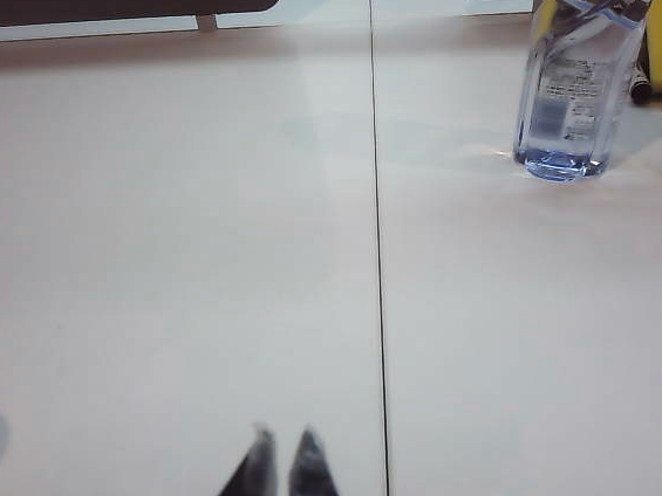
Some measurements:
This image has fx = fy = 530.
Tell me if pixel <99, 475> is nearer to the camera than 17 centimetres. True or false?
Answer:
False
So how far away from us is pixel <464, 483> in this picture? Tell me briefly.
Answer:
Approximately 20.4 centimetres.
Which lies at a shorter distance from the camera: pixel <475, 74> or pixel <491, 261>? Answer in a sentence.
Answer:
The closer one is pixel <491, 261>.
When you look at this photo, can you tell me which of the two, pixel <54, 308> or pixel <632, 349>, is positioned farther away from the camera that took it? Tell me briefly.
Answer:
Looks like pixel <54, 308>.
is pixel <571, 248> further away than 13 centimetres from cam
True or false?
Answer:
True
